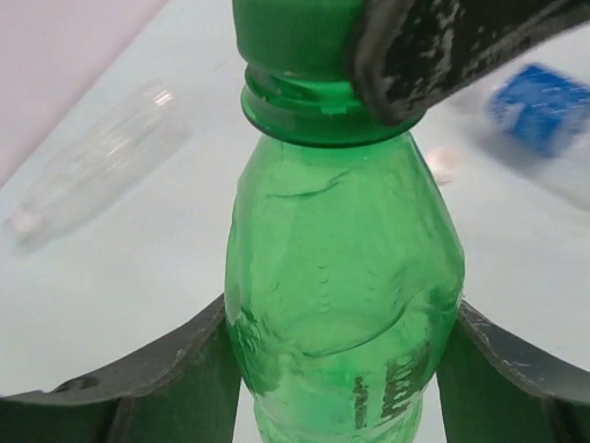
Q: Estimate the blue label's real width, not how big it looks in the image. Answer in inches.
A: 2.9 in.
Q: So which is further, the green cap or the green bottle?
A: The green bottle.
